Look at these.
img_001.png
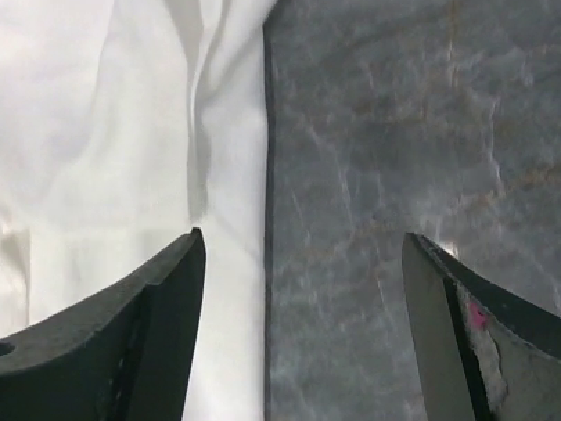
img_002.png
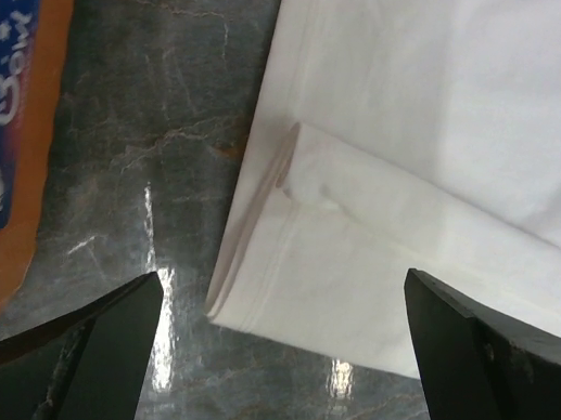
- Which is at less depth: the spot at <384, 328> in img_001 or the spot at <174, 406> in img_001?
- The spot at <174, 406> in img_001.
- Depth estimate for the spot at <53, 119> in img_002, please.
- About 7.9 inches.
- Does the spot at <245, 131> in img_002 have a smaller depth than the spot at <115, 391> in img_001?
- No.
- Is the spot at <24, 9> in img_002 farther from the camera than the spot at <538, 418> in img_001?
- Yes.
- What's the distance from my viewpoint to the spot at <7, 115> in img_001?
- About 10.5 inches.
